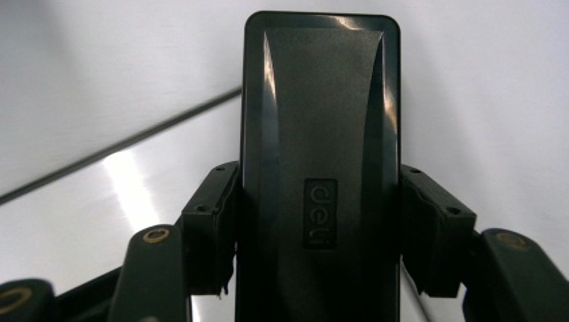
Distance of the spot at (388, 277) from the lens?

~7.7 centimetres

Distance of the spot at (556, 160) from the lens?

~13.0 centimetres

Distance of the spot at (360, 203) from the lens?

~7.8 centimetres

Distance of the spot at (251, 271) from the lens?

~7.8 centimetres

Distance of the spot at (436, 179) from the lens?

~12.5 centimetres

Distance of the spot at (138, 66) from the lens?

~11.9 centimetres

